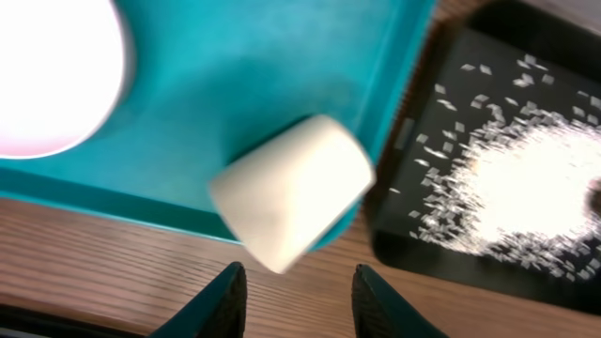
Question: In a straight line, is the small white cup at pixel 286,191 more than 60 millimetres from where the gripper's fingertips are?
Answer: Yes

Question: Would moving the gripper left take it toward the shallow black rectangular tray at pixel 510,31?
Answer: No

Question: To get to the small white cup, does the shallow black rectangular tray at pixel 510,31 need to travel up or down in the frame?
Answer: down

